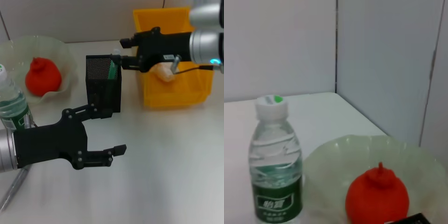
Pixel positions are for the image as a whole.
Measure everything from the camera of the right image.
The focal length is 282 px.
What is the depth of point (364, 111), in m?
0.72
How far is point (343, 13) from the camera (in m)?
0.73
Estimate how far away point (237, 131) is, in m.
0.59
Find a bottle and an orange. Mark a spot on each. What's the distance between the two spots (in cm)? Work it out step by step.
Bottle: pixel (276, 172), depth ≈ 31.6 cm
Orange: pixel (377, 198), depth ≈ 36.8 cm
Gap across the image ≈ 12.2 cm
Depth gap = 36.8 − 31.6 = 5.2 cm
Straight-line distance = √(gap across the image² + depth gap²) = √(12.2² + 5.2²) = 13.3 cm
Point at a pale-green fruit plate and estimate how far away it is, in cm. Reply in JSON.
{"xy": [429, 175], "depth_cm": 43.9}
